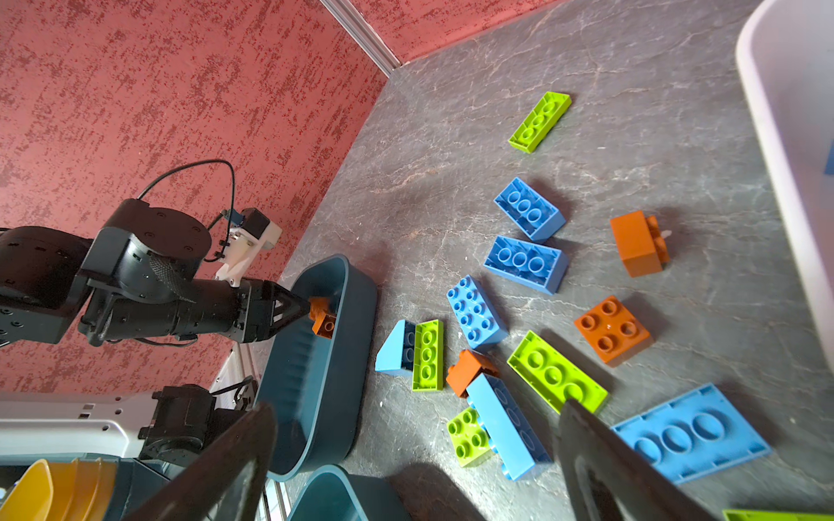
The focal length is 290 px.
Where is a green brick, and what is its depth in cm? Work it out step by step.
Pixel: (540, 364)
Endpoints: (541, 397), (570, 362)
Size in pixels = sqrt((570 - 541)^2 + (397 - 362)^2) = 45 px
Actual size ≈ 3.2 cm
Depth = focal length * actual size / size in pixels = 290 * 3.2 / 45 = 20.6 cm
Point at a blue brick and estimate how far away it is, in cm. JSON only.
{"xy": [693, 436], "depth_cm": 15.8}
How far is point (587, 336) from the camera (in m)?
0.201
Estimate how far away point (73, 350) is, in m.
0.575
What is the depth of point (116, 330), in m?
0.259
